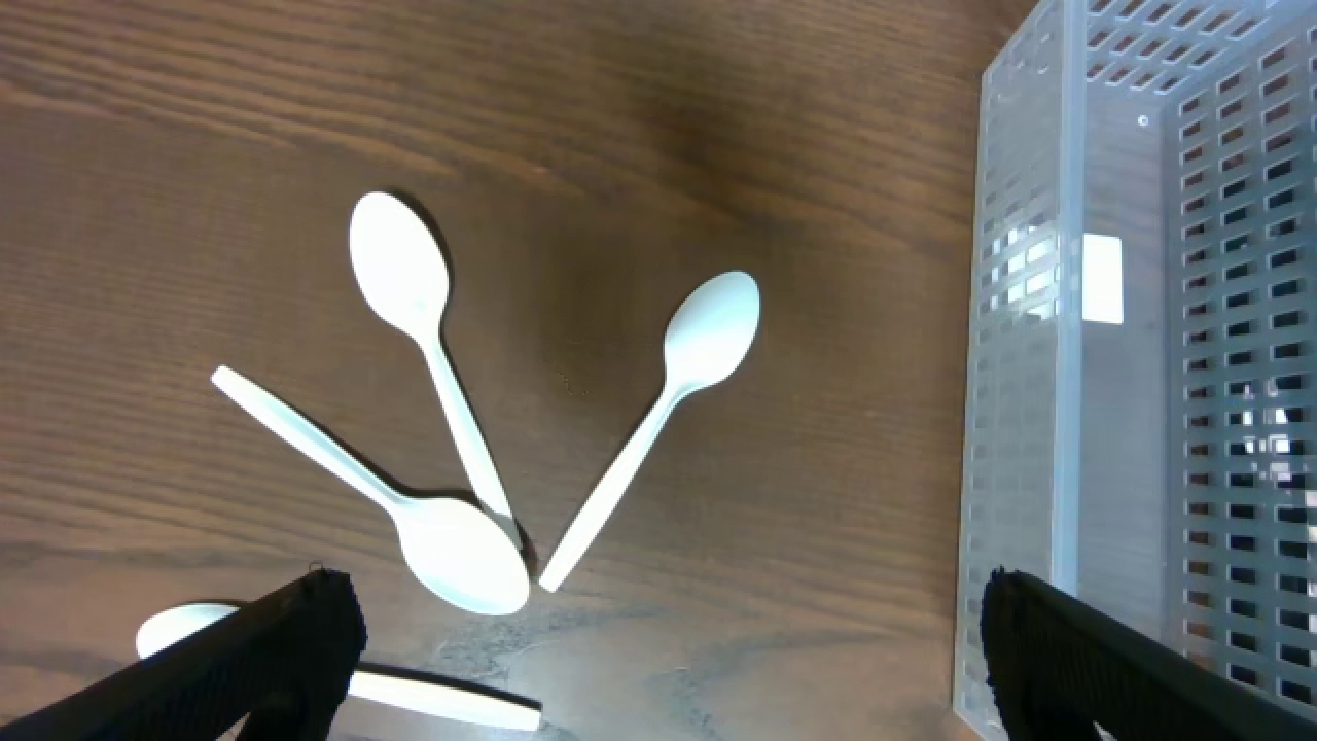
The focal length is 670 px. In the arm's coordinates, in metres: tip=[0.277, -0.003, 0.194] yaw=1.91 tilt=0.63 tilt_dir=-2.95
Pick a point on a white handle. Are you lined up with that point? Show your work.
White handle: pixel (285, 422)
Going straight down, the gripper lands at: (612, 523)
Error right in the picture ≈ -0.144 m
Error up in the picture ≈ 0.043 m
Picture right, in the arm's axes = (cos(yaw), sin(yaw)) = (cos(1.91), sin(1.91)) = (-0.333, 0.943)
Picture up, in the arm's axes = (-sin(yaw), cos(yaw)) = (-0.943, -0.333)
Move = error right · picture right + error up · picture up = -0.144 · (-0.333, 0.943) + 0.043 · (-0.943, -0.333) = (0.007, -0.150) m
Target = tip + move = (0.277, -0.003) + (0.007, -0.150) = (0.284, -0.153) m
Distance to move = √(0.007² + (-0.150)²) = 0.150 m
Lined up (within 0.02 m)? 0.150 ≥ 0.02, so no
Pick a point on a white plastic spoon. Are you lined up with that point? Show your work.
White plastic spoon: pixel (715, 320)
Going straight down, the gripper lands at: (612, 523)
Error right in the picture ≈ 0.046 m
Error up in the picture ≈ 0.093 m
Picture right, in the arm's axes = (cos(yaw), sin(yaw)) = (cos(1.91), sin(1.91)) = (-0.333, 0.943)
Picture up, in the arm's axes = (-sin(yaw), cos(yaw)) = (-0.943, -0.333)
Move = error right · picture right + error up · picture up = 0.046 · (-0.333, 0.943) + 0.093 · (-0.943, -0.333) = (-0.103, 0.012) m
Target = tip + move = (0.277, -0.003) + (-0.103, 0.012) = (0.174, 0.009) m
Distance to move = √((-0.103)² + 0.012²) = 0.104 m
Lined up (within 0.02 m)? 0.104 ≥ 0.02, so no
